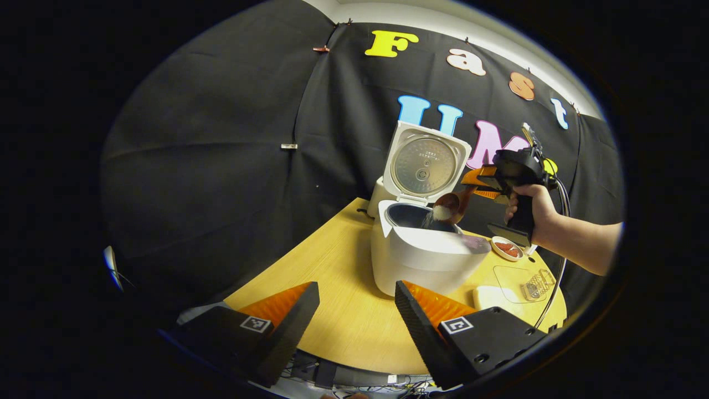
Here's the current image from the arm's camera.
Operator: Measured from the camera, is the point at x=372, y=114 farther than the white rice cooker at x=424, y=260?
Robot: Yep.
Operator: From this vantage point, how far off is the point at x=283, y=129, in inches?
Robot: 29.6
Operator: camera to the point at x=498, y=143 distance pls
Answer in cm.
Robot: 65.2
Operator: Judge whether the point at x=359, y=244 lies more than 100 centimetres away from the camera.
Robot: Nope.
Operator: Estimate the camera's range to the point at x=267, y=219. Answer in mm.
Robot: 864
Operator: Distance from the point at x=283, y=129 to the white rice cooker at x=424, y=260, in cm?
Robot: 86.1
